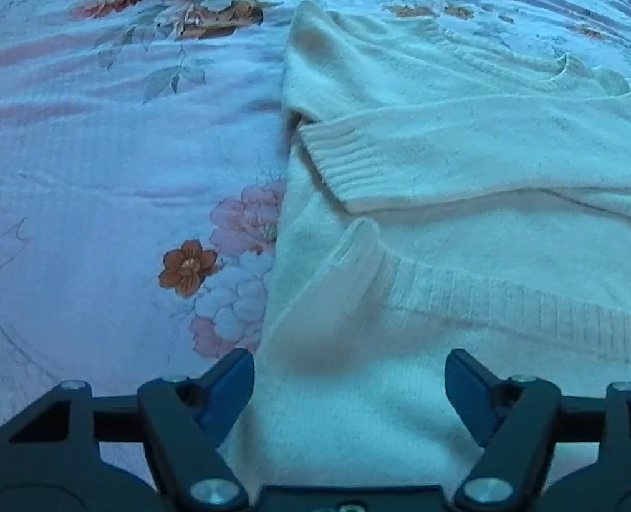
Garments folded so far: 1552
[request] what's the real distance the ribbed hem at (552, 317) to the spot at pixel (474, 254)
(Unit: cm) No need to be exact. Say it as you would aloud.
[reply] Five centimetres.
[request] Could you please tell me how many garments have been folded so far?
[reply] So far, 1552 garments have been folded.
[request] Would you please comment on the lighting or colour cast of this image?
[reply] The image has a cool, bluish cast and looks slightly soft.
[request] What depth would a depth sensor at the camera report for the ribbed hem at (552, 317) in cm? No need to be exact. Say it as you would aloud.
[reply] Twenty-two centimetres.
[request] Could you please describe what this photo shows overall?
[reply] A pale knitted sweater lies on a floral-patterned fabric, with a sleeve folded across its front and its lower edge folded upward. The dark jaws of a gripper are visible along the bottom of the photo.
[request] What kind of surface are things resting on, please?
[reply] A floral-patterned fabric
